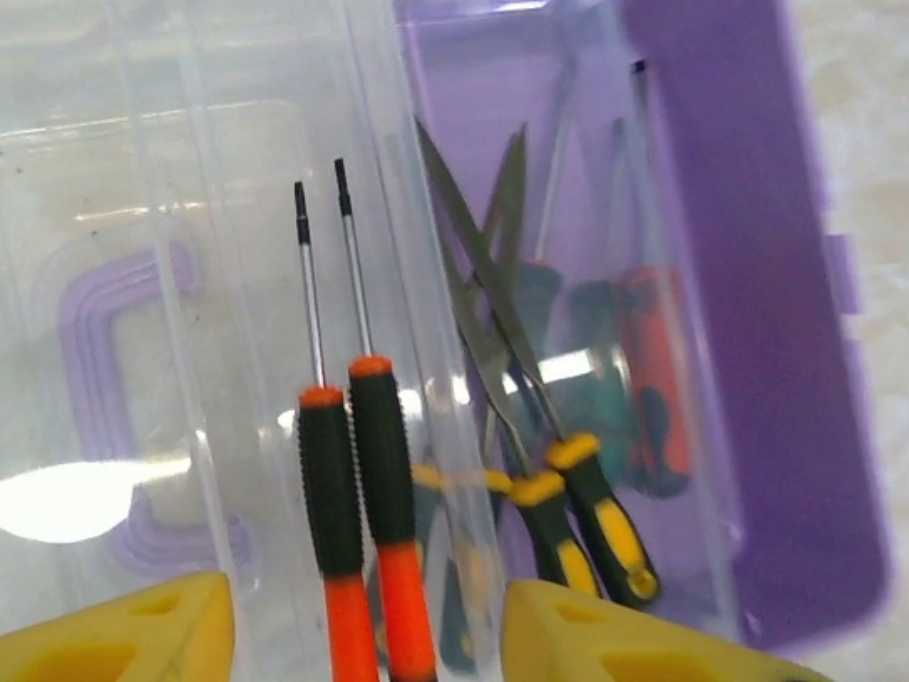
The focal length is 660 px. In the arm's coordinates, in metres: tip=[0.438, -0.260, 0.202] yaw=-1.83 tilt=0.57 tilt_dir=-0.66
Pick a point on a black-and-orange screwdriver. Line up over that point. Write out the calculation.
Black-and-orange screwdriver: at (328, 471)
Spot straight below the gripper: (302, 528)
Gap right in the image: about 0.006 m
Gap up in the image: about 0.014 m
Image right, in the arm's axes = (cos(yaw), sin(yaw)) = (cos(-1.83), sin(-1.83)) = (-0.256, -0.967)
Image up, in the arm's axes = (-sin(yaw), cos(yaw)) = (0.967, -0.256)
Move = gap right * image right + gap up * image up = 0.006 * (-0.256, -0.967) + 0.014 * (0.967, -0.256) = (0.012, -0.009) m
New position = tip + move = (0.438, -0.260) + (0.012, -0.009) = (0.450, -0.269) m
Distance to move = sqrt(0.012^2 + (-0.009)^2) = 0.015 m
Already lined up (within 0.02 m)? 0.015 < 0.02, so yes
